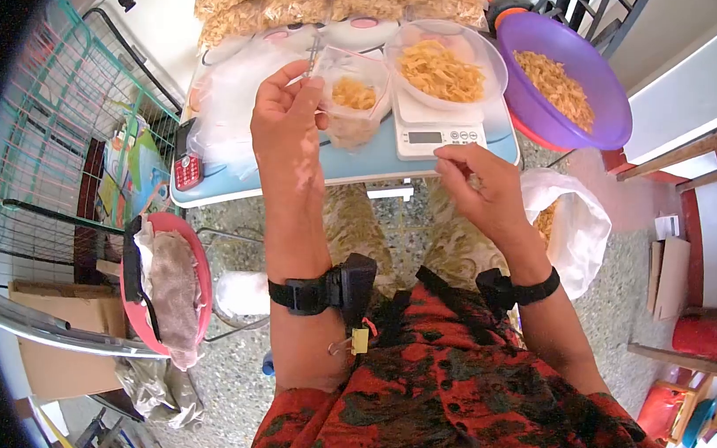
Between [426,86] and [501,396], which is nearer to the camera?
[501,396]

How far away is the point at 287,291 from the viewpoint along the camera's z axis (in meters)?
0.235

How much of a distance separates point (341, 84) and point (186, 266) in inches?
14.58

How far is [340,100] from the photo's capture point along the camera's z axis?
0.302m

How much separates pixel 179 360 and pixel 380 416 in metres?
0.417

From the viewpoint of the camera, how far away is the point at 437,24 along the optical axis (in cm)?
42.1

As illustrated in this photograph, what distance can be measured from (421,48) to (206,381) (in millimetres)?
1262

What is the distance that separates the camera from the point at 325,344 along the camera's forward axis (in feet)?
0.841

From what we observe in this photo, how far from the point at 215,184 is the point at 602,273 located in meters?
1.378

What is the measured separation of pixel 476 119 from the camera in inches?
14.09

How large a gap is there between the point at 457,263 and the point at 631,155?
1.137 meters

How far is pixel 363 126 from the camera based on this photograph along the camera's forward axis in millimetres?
317

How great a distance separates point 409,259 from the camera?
85.7 cm

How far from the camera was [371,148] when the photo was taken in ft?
1.249

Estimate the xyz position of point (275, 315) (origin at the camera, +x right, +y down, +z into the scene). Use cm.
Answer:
(-8.6, 9.1, 25.4)

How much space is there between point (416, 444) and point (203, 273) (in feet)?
1.478

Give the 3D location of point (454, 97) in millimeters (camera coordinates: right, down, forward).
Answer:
(127, -174, 325)

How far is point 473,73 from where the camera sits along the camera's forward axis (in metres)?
0.337

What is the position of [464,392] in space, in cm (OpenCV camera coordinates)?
(9.2, 15.5, 19.9)
